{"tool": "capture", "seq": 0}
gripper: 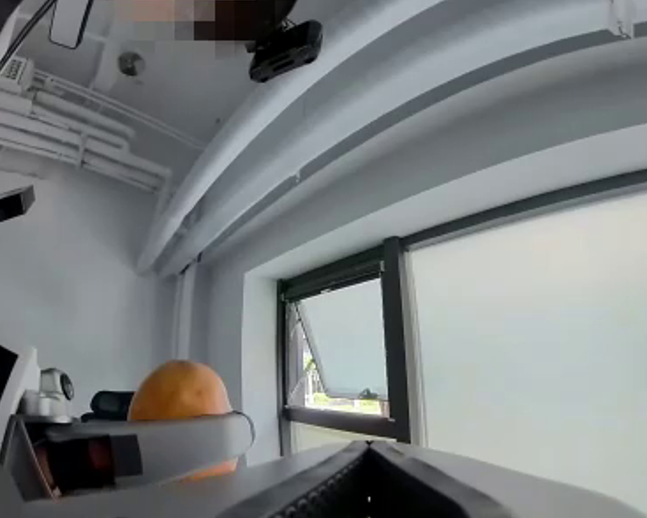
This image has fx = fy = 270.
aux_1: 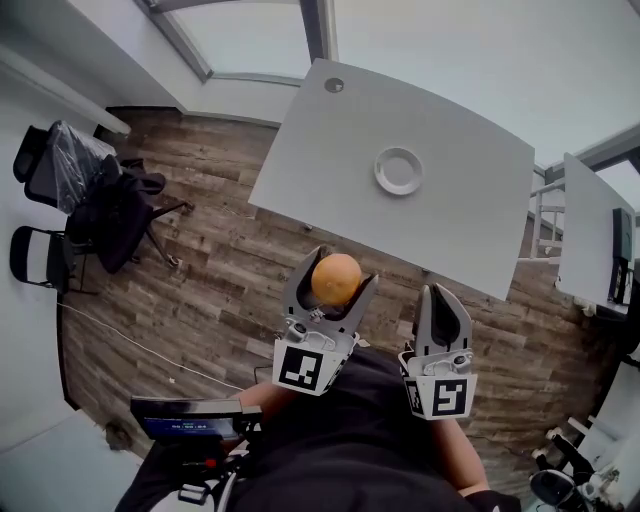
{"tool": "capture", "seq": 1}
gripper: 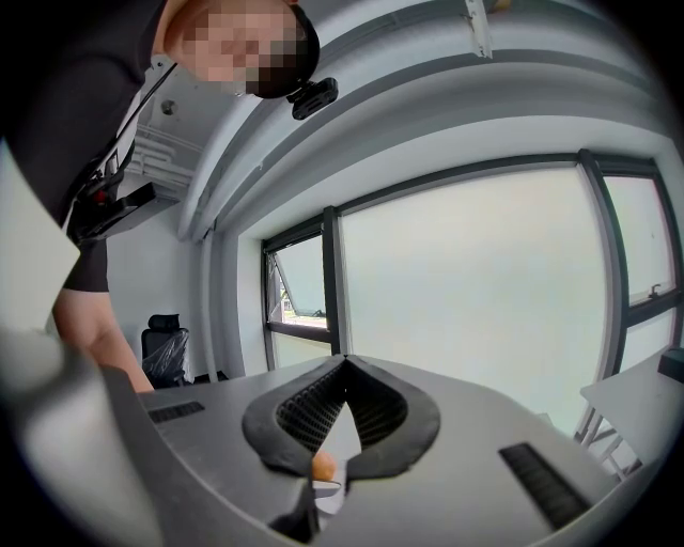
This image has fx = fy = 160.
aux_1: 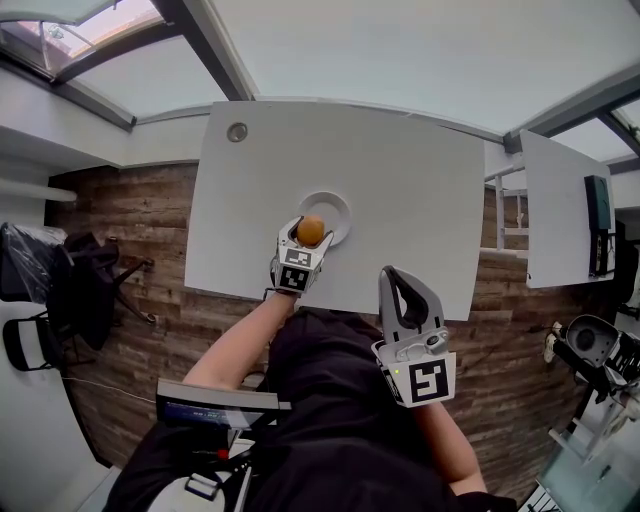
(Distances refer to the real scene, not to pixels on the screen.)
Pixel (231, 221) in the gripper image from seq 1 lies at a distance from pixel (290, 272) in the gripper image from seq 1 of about 87.3cm.
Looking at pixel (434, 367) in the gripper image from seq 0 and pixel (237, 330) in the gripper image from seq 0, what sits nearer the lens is pixel (434, 367) in the gripper image from seq 0.
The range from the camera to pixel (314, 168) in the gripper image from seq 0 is 117.0cm.
